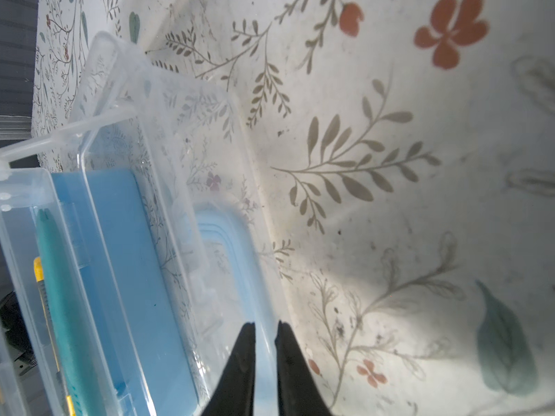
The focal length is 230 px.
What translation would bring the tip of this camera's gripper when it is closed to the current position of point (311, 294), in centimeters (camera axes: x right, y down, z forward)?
(2.3, -0.7, 2.6)

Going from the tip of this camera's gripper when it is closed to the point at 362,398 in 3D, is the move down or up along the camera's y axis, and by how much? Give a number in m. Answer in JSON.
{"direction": "down", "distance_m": 0.037}

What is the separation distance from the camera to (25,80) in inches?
20.08

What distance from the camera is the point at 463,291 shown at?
0.080 meters

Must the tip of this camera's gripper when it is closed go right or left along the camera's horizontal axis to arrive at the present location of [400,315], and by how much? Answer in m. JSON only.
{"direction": "right", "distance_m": 0.054}

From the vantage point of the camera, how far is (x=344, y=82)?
0.088m

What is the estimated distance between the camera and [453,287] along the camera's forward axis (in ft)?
0.269

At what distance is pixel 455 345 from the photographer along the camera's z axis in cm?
8.6

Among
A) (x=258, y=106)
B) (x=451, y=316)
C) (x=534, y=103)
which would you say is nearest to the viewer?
(x=534, y=103)

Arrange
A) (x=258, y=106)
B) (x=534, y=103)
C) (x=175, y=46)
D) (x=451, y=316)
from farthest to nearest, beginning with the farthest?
(x=175, y=46), (x=258, y=106), (x=451, y=316), (x=534, y=103)

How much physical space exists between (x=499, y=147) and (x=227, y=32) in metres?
0.122

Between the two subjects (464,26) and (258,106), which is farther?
(258,106)

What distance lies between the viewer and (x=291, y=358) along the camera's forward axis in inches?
2.88

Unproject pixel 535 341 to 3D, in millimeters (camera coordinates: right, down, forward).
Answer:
(75, 36, 72)

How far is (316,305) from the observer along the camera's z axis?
0.120m

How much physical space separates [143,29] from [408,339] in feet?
0.784

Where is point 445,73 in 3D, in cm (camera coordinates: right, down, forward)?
(4.9, -3.7, 7.0)

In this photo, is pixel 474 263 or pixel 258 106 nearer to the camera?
pixel 474 263

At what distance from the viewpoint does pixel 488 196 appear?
71mm

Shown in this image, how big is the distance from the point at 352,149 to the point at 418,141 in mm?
22

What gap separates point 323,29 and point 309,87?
19 millimetres

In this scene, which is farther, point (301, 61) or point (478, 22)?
point (301, 61)

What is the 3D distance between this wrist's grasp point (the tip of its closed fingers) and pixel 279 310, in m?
0.041

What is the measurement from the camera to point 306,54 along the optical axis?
0.095 meters

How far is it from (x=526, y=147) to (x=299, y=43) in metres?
0.081

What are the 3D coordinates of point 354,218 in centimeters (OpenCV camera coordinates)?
(3.1, 0.4, 9.8)
